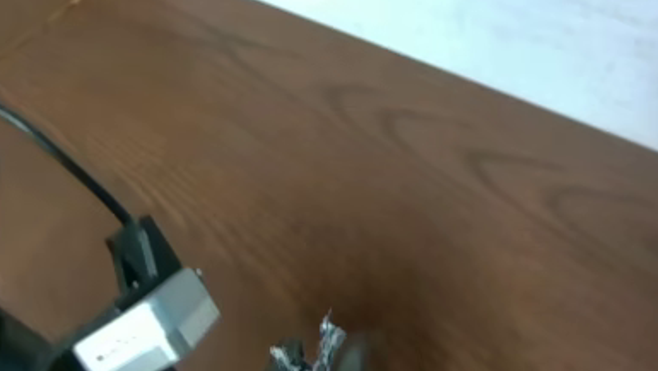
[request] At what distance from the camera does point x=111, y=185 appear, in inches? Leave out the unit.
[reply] 26.2
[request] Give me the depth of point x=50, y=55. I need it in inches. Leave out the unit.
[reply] 33.4
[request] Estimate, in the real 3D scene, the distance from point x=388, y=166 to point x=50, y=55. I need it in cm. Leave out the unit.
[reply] 58.2
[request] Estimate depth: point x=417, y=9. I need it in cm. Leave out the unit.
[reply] 65.2
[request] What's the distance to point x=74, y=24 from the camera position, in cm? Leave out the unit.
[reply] 88.6
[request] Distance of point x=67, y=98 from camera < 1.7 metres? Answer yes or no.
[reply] Yes
